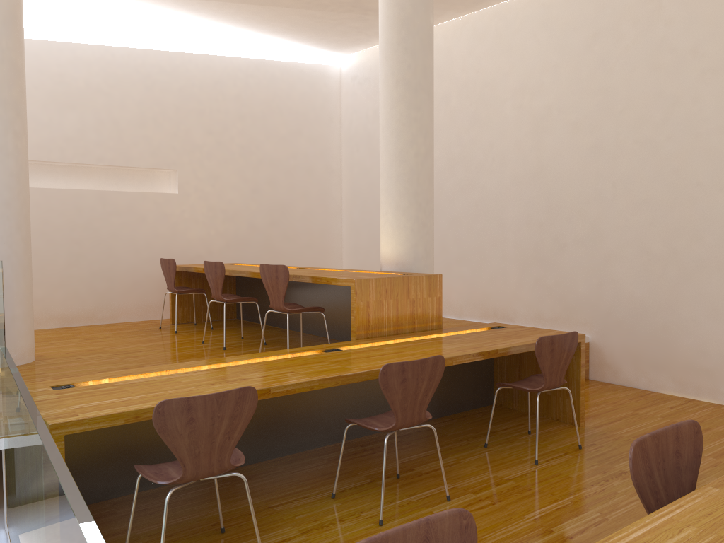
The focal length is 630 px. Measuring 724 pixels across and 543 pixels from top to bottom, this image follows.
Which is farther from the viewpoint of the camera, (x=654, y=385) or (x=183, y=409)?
(x=654, y=385)

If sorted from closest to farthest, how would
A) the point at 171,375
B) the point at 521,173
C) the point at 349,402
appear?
1. the point at 171,375
2. the point at 349,402
3. the point at 521,173

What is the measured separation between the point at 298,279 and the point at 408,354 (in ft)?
4.28

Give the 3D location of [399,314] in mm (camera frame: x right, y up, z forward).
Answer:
(249, -286, 4131)

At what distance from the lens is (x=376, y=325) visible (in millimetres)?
4015

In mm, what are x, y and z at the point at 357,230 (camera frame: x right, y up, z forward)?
(-59, 522, 8053)

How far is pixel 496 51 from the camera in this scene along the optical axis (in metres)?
6.15

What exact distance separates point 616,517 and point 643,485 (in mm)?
1293

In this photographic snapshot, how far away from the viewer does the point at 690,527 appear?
134 centimetres

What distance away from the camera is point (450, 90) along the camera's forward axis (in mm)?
6668

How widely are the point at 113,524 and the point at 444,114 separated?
5.28 m

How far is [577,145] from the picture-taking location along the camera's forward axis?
5.48 metres

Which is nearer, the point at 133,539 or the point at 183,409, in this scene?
the point at 183,409

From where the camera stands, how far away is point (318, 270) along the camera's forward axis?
5054 millimetres

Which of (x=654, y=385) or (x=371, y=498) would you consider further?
(x=654, y=385)

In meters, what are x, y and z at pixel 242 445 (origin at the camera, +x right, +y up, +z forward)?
(-0.65, -0.94, 3.40)

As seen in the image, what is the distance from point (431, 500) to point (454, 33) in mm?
5142

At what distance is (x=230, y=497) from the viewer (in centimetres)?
300

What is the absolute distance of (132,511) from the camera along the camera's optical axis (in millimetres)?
2375

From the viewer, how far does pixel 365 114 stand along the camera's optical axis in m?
7.84

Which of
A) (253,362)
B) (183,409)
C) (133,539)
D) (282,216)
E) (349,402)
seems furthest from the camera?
(282,216)

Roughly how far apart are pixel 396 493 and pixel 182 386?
1153 millimetres

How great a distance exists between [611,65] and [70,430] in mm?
4870
